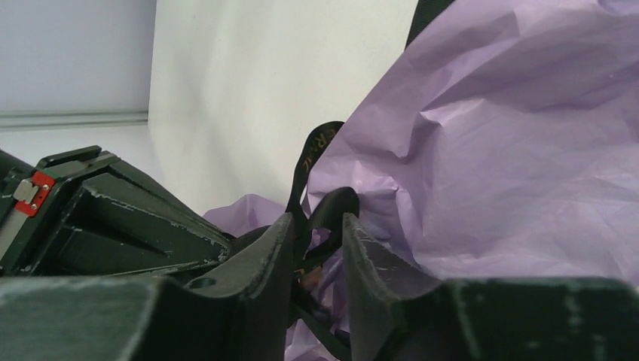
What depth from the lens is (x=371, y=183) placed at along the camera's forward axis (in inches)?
6.05

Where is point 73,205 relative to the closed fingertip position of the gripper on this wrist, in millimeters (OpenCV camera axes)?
(-115, -6, 2)

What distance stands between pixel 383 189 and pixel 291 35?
0.179 meters

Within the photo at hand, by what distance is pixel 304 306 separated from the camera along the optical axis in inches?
7.04

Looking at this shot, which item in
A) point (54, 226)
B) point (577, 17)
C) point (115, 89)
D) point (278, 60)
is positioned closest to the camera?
point (577, 17)

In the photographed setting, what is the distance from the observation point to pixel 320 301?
18.5cm

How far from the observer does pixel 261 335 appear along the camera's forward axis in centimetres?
7.4

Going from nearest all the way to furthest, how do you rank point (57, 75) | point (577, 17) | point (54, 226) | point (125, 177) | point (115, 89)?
point (577, 17), point (54, 226), point (125, 177), point (57, 75), point (115, 89)

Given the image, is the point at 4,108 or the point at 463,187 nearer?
the point at 463,187

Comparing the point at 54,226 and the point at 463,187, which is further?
the point at 54,226

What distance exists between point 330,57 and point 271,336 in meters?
0.197

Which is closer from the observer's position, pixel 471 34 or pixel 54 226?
pixel 471 34

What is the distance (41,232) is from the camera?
0.480 ft

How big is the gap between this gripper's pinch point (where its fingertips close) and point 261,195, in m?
0.211

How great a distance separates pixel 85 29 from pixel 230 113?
43.1 cm

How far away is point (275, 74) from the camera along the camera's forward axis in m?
0.294

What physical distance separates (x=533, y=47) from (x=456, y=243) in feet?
0.215

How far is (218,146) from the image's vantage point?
431 mm

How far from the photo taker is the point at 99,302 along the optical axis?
33 millimetres

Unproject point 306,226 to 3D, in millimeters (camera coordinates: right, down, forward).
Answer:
(-7, 23, 164)

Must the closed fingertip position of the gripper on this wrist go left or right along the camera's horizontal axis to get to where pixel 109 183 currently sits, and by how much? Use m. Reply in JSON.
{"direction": "left", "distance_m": 0.106}

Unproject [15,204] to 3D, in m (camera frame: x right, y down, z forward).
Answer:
(-0.132, 0.010, 0.138)

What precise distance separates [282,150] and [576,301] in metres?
0.281

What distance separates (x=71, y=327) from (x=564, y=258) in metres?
0.118

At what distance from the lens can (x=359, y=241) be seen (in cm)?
10.9

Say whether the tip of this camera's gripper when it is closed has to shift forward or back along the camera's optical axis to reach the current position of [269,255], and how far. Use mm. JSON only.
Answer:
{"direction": "back", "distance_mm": 54}

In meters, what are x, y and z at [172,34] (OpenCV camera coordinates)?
(-0.239, -0.235, 0.515)
